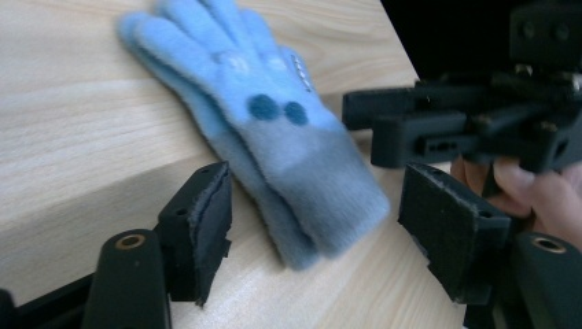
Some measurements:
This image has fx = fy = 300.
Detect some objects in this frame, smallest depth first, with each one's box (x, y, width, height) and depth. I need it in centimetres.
blue fuzzy glove: [118, 14, 200, 256]; 11.9 cm
blue fuzzy glove: [133, 0, 257, 256]; 12.4 cm

